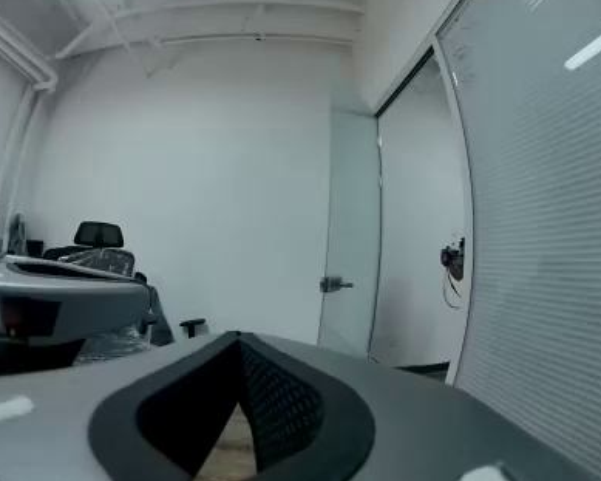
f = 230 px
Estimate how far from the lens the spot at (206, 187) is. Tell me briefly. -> The depth at the spot at (206, 187) is 1.79 m.
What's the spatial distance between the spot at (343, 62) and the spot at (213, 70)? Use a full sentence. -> distance from the spot at (343, 62) to the spot at (213, 70) is roughly 1.33 m
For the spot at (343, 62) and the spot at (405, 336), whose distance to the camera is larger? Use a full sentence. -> Measured from the camera, the farther of the spot at (343, 62) and the spot at (405, 336) is the spot at (343, 62).
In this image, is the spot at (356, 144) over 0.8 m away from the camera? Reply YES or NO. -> YES
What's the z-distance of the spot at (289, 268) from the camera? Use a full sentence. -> Looking through the camera, the spot at (289, 268) is about 1.89 m away.
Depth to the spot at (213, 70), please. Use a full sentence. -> The camera is separated from the spot at (213, 70) by 1.84 m.
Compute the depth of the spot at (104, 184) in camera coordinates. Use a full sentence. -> The z-distance from the camera to the spot at (104, 184) is 1.62 m.
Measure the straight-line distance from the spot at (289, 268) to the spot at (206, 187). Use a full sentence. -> From the spot at (289, 268) to the spot at (206, 187) it is 0.97 m.
